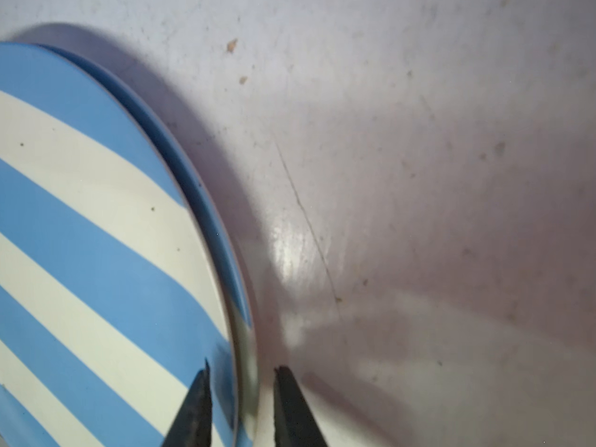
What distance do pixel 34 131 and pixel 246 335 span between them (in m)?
0.10

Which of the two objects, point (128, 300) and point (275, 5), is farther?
point (128, 300)

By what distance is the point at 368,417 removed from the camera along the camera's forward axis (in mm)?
102

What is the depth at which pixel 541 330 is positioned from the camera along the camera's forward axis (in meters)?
0.08

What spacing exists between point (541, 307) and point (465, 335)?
0.65 inches

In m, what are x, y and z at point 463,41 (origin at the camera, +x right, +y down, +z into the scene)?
(0.034, -0.036, 0.071)

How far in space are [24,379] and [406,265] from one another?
0.19 meters

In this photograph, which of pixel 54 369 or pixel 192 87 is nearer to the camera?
pixel 192 87

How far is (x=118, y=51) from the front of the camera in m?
0.09

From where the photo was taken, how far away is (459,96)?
74 millimetres

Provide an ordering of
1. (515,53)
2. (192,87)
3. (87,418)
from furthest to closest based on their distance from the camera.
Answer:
1. (87,418)
2. (192,87)
3. (515,53)

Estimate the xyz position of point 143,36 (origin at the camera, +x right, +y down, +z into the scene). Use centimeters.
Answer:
(-4.8, -5.5, 9.0)

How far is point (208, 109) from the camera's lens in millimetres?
90

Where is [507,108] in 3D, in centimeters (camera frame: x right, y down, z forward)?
(4.2, -2.2, 7.2)

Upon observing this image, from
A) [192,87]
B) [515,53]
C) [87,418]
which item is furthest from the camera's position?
[87,418]

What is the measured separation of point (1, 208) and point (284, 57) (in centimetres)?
13.8

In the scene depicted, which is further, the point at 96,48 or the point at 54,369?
the point at 54,369

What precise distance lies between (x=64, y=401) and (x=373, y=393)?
0.456 ft

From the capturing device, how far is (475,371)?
3.51 inches

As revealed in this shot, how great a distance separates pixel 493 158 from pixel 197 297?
0.08 meters

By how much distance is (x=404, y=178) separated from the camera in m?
0.08

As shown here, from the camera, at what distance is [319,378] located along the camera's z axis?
104mm

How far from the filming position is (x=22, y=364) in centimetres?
14.4
